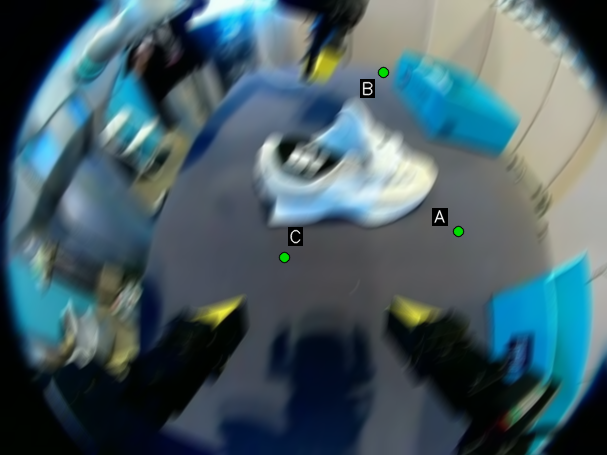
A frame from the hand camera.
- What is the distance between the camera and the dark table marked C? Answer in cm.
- 29.1 centimetres.
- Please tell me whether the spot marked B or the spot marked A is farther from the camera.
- The spot marked B.
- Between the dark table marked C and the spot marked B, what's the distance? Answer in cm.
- 89.9 centimetres.
